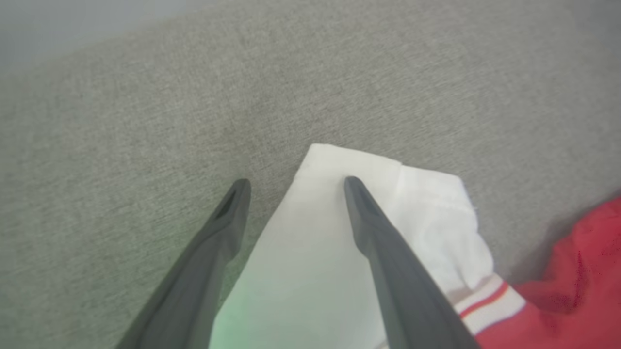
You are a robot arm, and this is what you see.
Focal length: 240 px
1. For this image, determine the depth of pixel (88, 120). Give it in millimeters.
approximately 122 millimeters
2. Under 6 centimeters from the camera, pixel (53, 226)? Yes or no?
no
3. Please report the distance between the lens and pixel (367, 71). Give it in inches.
approximately 5.5 inches
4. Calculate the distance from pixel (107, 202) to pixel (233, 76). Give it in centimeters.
approximately 9.0 centimeters
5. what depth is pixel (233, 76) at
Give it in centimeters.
approximately 13.4 centimeters
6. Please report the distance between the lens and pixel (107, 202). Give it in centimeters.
approximately 11.3 centimeters
